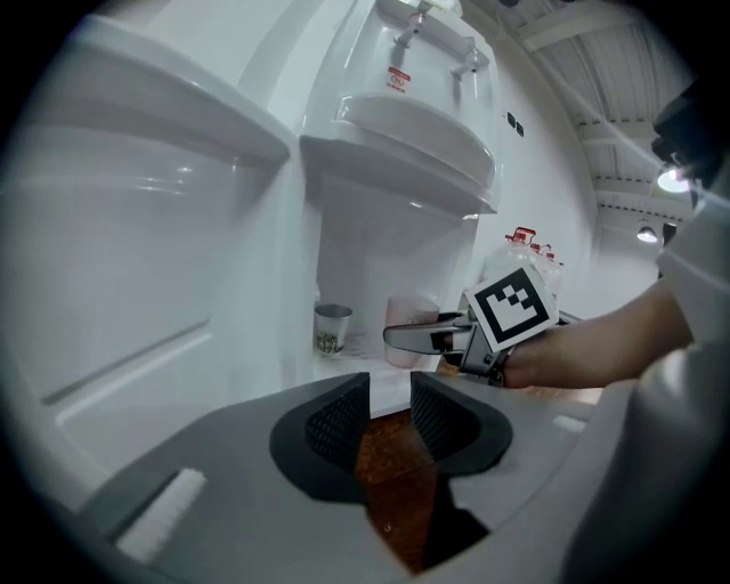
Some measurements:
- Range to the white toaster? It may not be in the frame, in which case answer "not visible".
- not visible
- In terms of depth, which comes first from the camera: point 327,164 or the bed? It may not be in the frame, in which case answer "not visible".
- not visible
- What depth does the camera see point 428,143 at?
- 5.6 inches
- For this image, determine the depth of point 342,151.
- 5.5 inches
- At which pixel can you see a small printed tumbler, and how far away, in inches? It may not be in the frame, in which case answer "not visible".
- 331,330, 12.0 inches
